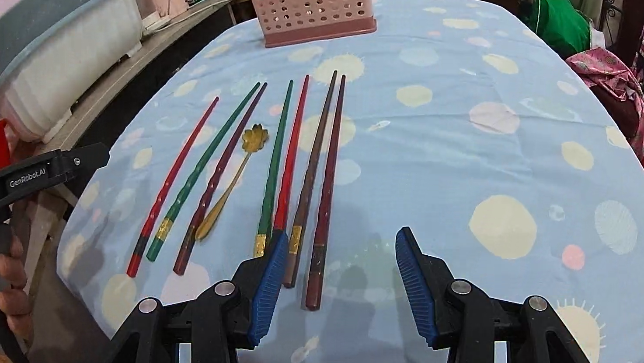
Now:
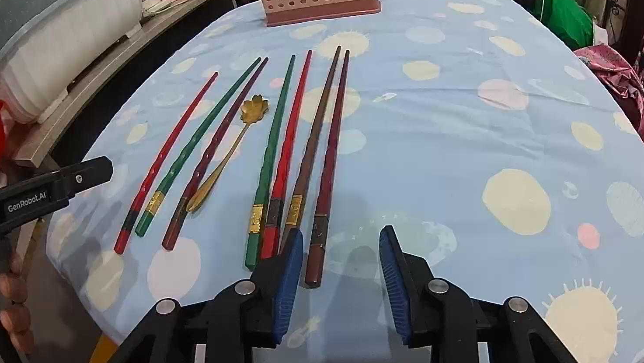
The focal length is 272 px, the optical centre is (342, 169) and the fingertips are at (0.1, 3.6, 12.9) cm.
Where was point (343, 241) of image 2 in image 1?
[339, 268]
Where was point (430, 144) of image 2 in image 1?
[421, 174]
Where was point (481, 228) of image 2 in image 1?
[467, 254]
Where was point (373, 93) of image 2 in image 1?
[368, 121]
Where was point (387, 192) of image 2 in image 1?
[379, 222]
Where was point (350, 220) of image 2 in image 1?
[346, 249]
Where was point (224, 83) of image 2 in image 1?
[225, 109]
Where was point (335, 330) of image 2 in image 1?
[330, 347]
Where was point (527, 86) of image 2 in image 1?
[519, 107]
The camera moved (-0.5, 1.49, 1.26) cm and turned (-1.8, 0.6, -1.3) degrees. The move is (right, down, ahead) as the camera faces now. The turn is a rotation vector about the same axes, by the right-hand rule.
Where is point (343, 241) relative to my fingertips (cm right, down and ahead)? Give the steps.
Match in image 1: (339, 268)
Lens distortion: too large to triangulate
Depth ≈ 14.1 cm
Right of the camera = (x - centre x) × depth / focal length = (343 - 342) × 14.1 / 272 = 0.1 cm
Down from the camera = (y - centre y) × depth / focal length = (241 - 169) × 14.1 / 272 = 3.7 cm
Offset = (right, down, depth) - fingertips = (0.1, 3.7, 14.1) - (0.1, 3.6, 12.9) = (0.0, 0.1, 1.2) cm
Would the fingertips close on that exact spot? maybe
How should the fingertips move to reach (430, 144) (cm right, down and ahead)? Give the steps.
Match in image 1: (421, 174)
Lens distortion: small
Corrected for the turn = (421, 174) rotated by (1.8, -0.6, 1.3) degrees = (418, 167)
Parallax in y = 167 - 144 = 23 px
Pixels from centre = 167 - 169 = -2 px
Depth = (focal length × move down - pixels from centre × move ahead) / parallax = (272 × 1.49 - (-2) × 1.26) / 23 = (405.28 - (-2.52)) / 23 = 407.8 / 23 = 17.7 cm
Right of the camera ≈ 6.0 cm
Down from the camera ≈ -1.7 cm
Offset = (right, down, depth) - fingertips = (6.0, -1.7, 17.7) - (0.1, 3.6, 12.9) = (5.9, -5.3, 4.8) cm
Would the fingertips close on that exact spot? no
